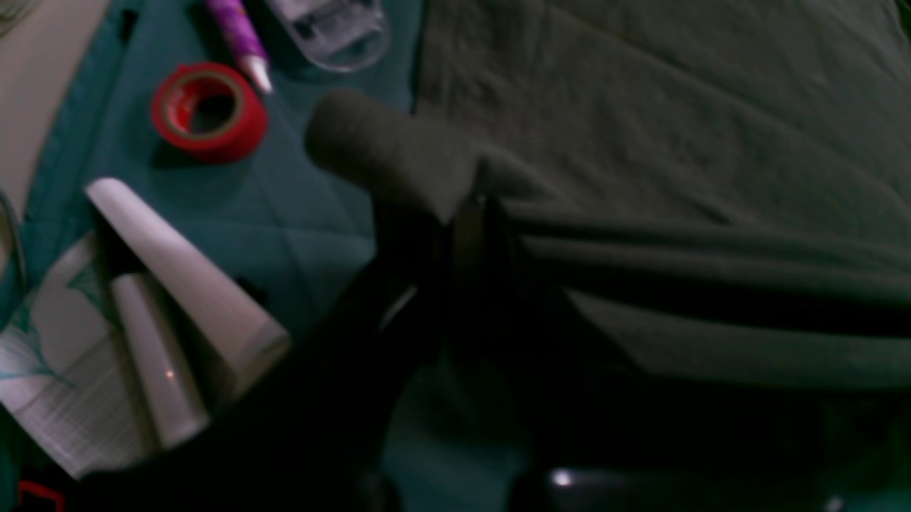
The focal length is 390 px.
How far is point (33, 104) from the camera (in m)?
0.20
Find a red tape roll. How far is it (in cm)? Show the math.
Location: (203, 80)
Edges: (170, 75), (248, 153)
Span in the image = sqrt((248 - 170)^2 + (153 - 75)^2) = 110 px
True span ≈ 5.2 cm
Distance from the camera = focal length * true span / span in the image = 390 * 5.2 / 110 = 18.4 cm
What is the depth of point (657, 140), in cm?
19.7
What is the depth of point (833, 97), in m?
0.20
